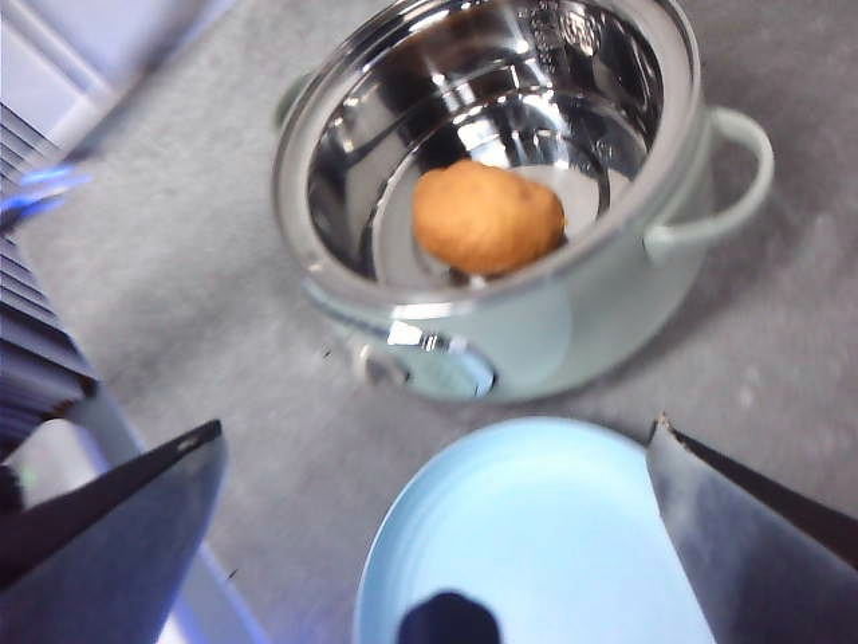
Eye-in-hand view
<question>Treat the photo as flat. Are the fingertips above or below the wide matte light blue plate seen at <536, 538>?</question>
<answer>above</answer>
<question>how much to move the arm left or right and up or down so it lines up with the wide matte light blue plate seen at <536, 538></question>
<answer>right 5.5 cm / down 16.5 cm</answer>
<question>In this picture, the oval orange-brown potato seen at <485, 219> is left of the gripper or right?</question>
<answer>right</answer>
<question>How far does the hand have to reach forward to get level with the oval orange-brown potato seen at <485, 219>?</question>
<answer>21.0 cm</answer>
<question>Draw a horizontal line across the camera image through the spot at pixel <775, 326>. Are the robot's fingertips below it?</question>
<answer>yes</answer>
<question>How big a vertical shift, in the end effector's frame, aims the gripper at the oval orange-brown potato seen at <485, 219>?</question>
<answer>up 0.5 cm</answer>
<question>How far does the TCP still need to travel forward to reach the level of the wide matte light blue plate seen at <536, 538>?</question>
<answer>15.8 cm</answer>
